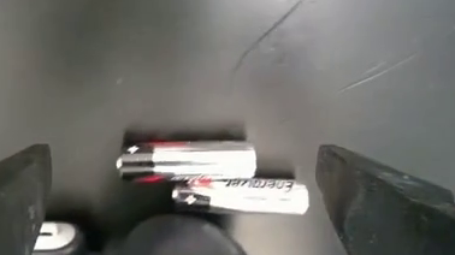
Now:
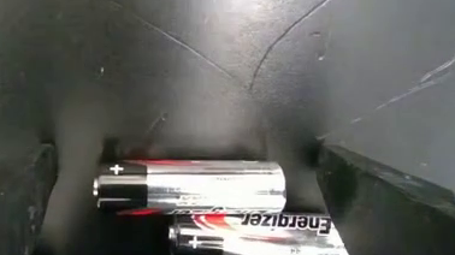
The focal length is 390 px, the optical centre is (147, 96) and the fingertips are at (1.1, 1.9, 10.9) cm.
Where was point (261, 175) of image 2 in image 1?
[237, 151]
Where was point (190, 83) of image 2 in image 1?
[186, 85]
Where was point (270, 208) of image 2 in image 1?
[243, 174]
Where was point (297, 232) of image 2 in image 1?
[267, 192]
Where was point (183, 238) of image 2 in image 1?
[182, 197]
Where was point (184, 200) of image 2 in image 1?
[181, 170]
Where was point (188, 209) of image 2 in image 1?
[184, 176]
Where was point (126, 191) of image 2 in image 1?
[140, 165]
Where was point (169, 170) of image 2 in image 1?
[170, 149]
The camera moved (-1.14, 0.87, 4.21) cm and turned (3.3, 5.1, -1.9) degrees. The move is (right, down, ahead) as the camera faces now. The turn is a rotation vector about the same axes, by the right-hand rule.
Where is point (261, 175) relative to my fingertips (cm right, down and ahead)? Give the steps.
In image 1: (237, 151)
Lens distortion: small
With the camera's turn undone = (237, 151) rotated by (-3.3, -5.1, 1.9) degrees = (200, 175)
Disparity in x = 200 - 261 = -61 px
Pixels from centre = 200 - 147 = 53 px
Depth = (focal length * move right - pixels from centre * move ahead) / disparity = (390 * (-1.14) - 53 * 4.21) / (-61) = (-444.6 - 223.13) / (-61) = -667.73 / (-61) = 10.9 cm
Right of the camera = (x - centre x) * depth / focal length = (261 - 147) * 10.9 / 390 = 3.2 cm
Down from the camera = (y - centre y) * depth / focal length = (175 - 96) * 10.9 / 390 = 2.2 cm
From the fingertips = (right, down, depth) - fingertips = (3.2, 2.2, 10.9) - (1.1, 1.9, 10.9) = (2.1, 0.3, 0.0) cm
Between the fingers? maybe
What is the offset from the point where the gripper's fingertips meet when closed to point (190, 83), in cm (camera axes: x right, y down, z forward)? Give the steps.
In image 1: (186, 85)
Lens distortion: small
With the camera's turn undone = (186, 85) rotated by (-3.3, -5.1, 1.9) degrees = (151, 108)
Disparity in x = 151 - 190 = -39 px
Pixels from centre = 151 - 147 = 4 px
Depth = (focal length * move right - pixels from centre * move ahead) / disparity = (390 * (-1.14) - 4 * 4.21) / (-39) = (-444.6 - 16.84) / (-39) = -461.44 / (-39) = 11.8 cm
Right of the camera = (x - centre x) * depth / focal length = (190 - 147) * 11.8 / 390 = 1.3 cm
Down from the camera = (y - centre y) * depth / focal length = (83 - 96) * 11.8 / 390 = -0.4 cm
From the fingertips = (right, down, depth) - fingertips = (1.3, -0.4, 11.8) - (1.1, 1.9, 10.9) = (0.2, -2.3, 0.9) cm
Between the fingers? no
